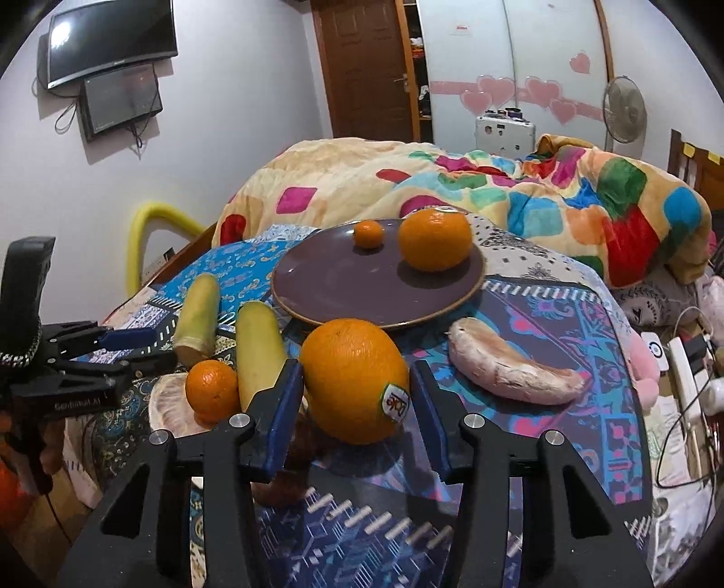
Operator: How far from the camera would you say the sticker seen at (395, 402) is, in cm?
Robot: ~10.6 cm
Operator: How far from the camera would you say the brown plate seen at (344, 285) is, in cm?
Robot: ~25.2 cm
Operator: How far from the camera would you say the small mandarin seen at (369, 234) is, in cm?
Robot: ~28.5 cm
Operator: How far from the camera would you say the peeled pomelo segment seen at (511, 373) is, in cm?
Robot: ~13.1 cm
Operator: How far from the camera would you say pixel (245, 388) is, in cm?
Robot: ~13.5 cm
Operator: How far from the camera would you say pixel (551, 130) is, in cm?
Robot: ~127.0 cm
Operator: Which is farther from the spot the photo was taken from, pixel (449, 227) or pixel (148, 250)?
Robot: Pixel (148, 250)
